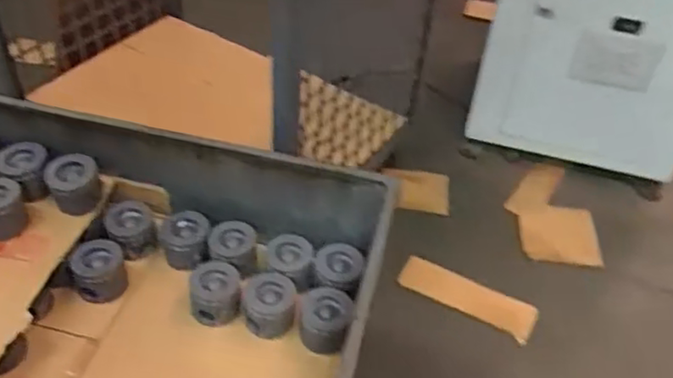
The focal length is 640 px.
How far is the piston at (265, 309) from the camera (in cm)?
113.9
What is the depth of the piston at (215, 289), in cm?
115.7
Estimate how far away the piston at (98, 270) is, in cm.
116.7
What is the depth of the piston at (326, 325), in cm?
111.5
